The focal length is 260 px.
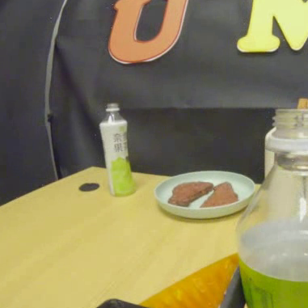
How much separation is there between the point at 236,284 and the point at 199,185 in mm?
441

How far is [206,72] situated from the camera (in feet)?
2.14

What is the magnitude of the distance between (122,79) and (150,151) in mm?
269

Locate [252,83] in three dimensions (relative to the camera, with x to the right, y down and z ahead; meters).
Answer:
(0.233, -0.204, 0.591)

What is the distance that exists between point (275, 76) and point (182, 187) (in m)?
0.38

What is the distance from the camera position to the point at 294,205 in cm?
8.7

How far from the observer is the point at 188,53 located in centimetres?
67.4

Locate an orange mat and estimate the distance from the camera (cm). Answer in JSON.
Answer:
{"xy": [186, 295], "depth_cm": 10.3}

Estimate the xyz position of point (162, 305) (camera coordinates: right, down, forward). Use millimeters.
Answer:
(-7, 73, 97)

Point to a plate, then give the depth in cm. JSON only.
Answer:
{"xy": [204, 195], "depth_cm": 52.2}

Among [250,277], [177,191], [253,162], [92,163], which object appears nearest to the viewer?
[250,277]

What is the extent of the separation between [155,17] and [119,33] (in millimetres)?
140

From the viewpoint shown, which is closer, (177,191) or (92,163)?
(177,191)

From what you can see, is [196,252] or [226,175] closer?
[196,252]

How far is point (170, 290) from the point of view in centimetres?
10.8

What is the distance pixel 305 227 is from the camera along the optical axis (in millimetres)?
81

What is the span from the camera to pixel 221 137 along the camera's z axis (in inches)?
25.50

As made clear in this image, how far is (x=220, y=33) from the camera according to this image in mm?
625

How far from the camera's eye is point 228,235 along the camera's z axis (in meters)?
0.37
